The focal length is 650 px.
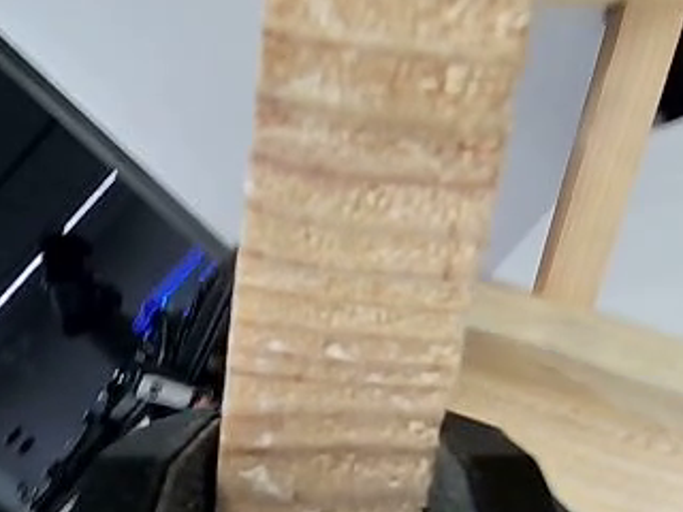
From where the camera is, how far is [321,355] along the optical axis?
0.08m

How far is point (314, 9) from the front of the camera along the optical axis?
81 mm

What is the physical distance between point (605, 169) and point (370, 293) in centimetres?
15.3

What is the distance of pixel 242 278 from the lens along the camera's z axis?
80mm

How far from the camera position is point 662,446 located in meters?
0.12

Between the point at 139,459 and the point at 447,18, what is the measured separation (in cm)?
6.4

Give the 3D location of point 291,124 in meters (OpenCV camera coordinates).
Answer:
(-0.006, -0.015, 0.081)

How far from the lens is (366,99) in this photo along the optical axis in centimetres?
8.2

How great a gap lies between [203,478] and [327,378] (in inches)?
0.82

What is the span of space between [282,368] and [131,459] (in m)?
0.02

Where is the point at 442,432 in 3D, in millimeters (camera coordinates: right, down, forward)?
(14, 24, 85)

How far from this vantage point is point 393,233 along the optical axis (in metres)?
0.08

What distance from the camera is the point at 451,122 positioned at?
8.3 centimetres

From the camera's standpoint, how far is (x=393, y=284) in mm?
82

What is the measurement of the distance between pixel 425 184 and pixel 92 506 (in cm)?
5.4

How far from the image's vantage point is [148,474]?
0.07 metres

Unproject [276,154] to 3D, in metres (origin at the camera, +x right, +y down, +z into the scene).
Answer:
(-0.008, -0.012, 0.081)
